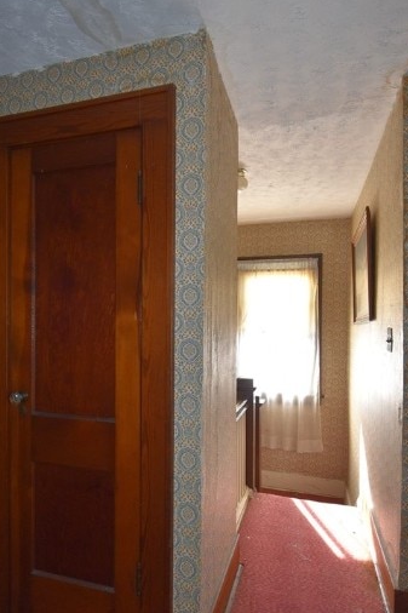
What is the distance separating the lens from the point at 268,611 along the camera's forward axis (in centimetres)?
188

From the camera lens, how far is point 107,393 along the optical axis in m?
1.63

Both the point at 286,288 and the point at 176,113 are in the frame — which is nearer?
the point at 176,113

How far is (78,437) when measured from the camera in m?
1.66

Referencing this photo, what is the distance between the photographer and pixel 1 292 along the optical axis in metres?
1.76

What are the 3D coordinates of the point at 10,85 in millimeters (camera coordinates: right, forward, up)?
(-819, 1787, 927)

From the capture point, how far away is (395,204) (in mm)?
2103

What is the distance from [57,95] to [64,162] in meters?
0.27

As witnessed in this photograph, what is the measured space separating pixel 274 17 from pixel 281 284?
3.22 meters

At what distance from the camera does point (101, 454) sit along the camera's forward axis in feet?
5.33

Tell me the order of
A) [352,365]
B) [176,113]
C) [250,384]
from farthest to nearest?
[352,365], [250,384], [176,113]

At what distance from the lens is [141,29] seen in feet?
5.03

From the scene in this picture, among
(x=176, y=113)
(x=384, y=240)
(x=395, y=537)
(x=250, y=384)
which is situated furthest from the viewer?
(x=250, y=384)

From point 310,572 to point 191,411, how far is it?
137 cm

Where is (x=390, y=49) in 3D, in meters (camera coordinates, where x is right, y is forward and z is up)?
(0.70, 1.74, 0.98)

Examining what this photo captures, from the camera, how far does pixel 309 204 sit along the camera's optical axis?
3.92 m

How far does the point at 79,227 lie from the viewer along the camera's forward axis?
5.58ft

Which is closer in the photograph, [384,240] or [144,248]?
[144,248]

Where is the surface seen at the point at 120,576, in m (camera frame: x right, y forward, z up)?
(-0.32, 1.57, -1.03)

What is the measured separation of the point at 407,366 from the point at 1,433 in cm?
174

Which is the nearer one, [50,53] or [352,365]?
[50,53]

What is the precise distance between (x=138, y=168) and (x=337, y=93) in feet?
3.56

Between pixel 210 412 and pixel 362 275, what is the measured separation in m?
1.83
